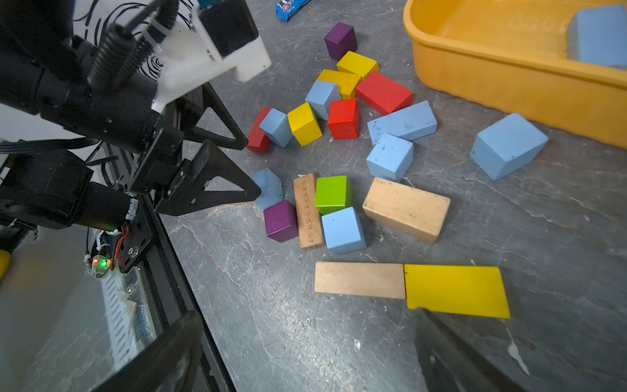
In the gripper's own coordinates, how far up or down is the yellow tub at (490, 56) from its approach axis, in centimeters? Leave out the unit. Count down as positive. -10.1
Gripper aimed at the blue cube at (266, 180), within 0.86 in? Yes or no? No
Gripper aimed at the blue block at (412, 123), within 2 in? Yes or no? No
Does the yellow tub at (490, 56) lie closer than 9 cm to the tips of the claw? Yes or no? No
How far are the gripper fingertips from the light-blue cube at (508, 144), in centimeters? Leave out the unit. 18.2
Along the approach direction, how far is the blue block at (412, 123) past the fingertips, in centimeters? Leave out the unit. 15.9
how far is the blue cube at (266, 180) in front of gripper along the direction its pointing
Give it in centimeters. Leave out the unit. 16.3
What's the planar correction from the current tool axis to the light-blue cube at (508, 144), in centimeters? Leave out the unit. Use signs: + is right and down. 14.7, -4.7
